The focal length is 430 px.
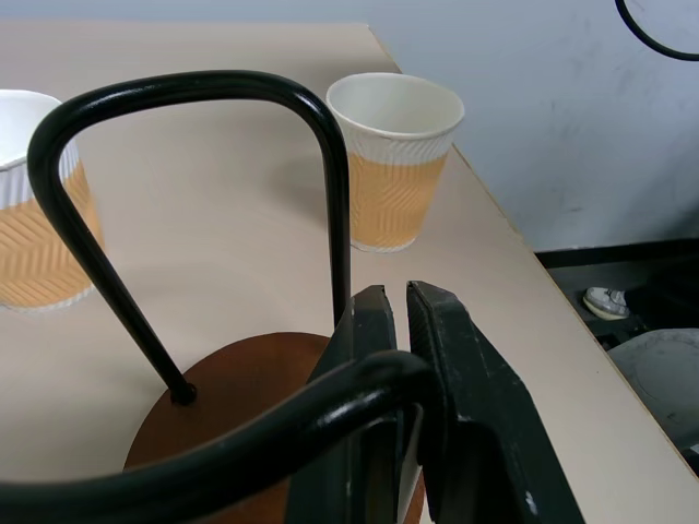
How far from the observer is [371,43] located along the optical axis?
1.621 feet

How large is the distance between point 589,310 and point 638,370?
88.8 cm

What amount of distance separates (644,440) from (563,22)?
0.765 meters

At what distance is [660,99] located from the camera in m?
0.872

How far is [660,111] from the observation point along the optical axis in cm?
89.5

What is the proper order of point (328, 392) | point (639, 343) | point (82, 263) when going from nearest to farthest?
point (328, 392) < point (82, 263) < point (639, 343)

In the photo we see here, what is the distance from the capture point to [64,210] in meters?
0.094

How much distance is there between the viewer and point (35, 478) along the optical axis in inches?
6.37

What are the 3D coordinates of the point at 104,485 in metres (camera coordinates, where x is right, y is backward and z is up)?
(-0.033, -0.057, -0.030)

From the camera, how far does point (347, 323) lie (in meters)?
0.077

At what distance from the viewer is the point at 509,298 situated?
0.244 m

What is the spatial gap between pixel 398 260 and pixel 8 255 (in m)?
0.194

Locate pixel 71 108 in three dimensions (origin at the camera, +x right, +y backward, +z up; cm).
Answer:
(-5.4, -8.2, 3.0)

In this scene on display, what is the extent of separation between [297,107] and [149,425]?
0.134 meters

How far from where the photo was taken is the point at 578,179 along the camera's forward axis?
100.9 cm

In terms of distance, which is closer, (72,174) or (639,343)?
(72,174)

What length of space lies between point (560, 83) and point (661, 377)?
0.658 m

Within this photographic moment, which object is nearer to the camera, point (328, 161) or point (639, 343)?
point (328, 161)

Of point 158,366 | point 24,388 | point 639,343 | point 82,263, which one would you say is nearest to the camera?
point 82,263

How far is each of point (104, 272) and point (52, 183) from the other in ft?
0.098

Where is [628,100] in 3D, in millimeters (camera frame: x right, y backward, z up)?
(567, -863, 335)

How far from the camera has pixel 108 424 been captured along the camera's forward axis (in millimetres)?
176

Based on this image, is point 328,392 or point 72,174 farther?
point 72,174
